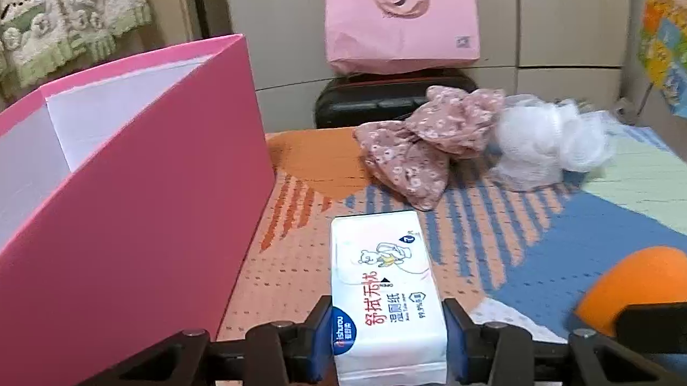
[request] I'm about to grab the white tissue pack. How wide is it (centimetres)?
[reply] 4.1 centimetres
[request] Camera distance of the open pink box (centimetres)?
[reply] 10.2 centimetres
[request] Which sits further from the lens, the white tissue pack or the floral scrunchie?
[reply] the floral scrunchie
